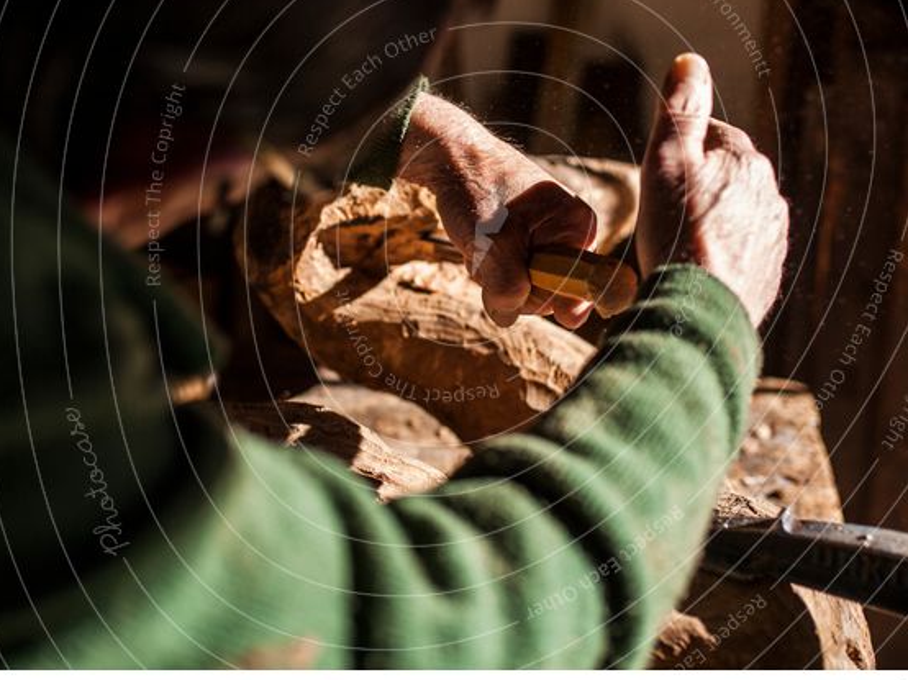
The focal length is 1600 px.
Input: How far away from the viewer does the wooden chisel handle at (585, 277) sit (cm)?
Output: approx. 99.6 cm
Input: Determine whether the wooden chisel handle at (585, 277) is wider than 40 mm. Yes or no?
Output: no
